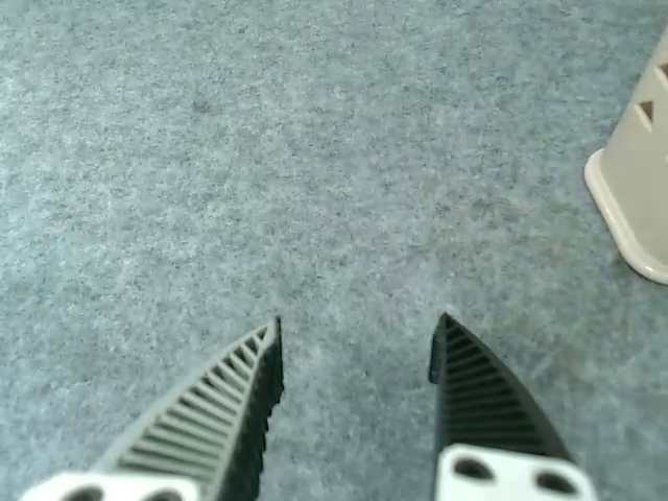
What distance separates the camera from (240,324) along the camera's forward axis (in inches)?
7.68

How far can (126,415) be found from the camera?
18.2 cm

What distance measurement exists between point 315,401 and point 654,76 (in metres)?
0.166

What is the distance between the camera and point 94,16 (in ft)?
1.003

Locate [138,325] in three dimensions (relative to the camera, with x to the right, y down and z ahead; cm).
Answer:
(-8.2, 3.1, 19.9)

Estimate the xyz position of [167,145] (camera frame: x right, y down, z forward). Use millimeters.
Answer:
(-86, -56, 246)

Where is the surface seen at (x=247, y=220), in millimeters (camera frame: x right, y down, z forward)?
(-40, -15, 219)

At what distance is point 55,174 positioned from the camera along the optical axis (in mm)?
242

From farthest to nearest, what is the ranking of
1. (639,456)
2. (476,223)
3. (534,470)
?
(476,223)
(639,456)
(534,470)

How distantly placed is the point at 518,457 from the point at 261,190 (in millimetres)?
176

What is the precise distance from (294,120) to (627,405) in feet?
0.631

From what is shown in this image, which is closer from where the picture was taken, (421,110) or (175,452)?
(175,452)

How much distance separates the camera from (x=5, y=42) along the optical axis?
0.300 meters

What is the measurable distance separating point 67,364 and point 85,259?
4.9 cm

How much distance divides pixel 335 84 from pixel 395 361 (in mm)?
154

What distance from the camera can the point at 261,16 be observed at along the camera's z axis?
28.9 cm

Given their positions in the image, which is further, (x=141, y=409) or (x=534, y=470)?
(x=141, y=409)

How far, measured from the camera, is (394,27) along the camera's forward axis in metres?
0.272

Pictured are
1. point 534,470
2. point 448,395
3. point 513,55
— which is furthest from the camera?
point 513,55

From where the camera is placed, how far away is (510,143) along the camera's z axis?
225 mm

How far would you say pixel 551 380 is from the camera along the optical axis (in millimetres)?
175

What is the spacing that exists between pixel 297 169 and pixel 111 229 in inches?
3.66

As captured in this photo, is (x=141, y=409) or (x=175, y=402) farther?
(x=141, y=409)
